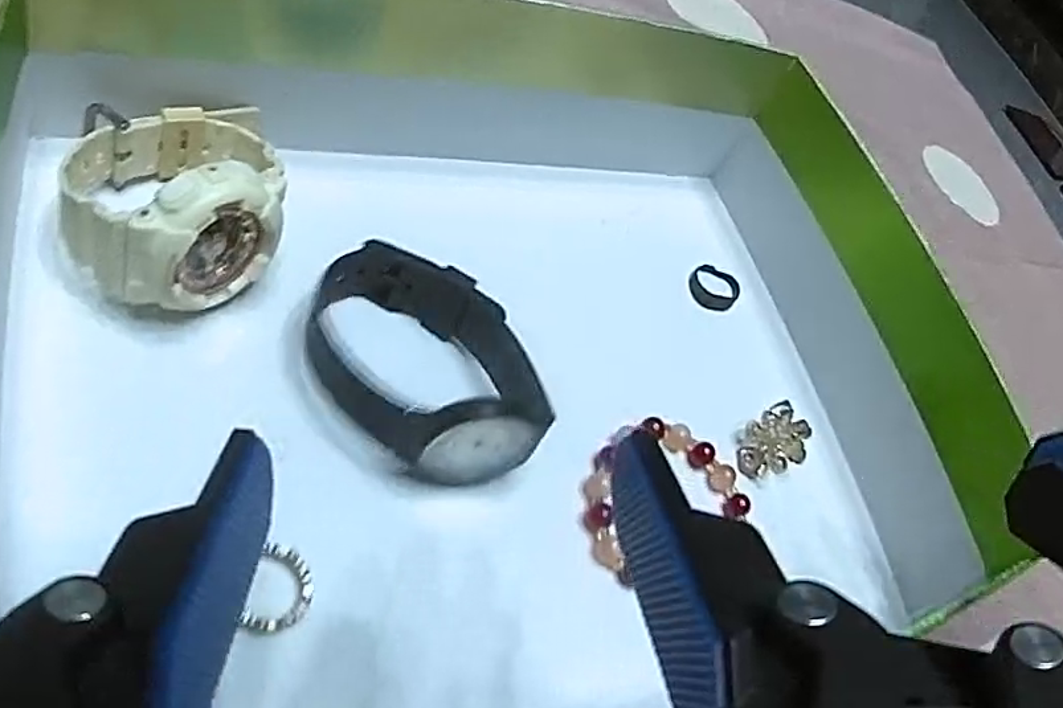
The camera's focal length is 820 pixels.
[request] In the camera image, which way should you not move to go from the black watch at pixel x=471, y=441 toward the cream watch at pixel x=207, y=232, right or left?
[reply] right
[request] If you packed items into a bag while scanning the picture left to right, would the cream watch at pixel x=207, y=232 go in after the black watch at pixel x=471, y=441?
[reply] no
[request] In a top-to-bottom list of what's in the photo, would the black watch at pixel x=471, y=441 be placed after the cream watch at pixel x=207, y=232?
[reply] yes
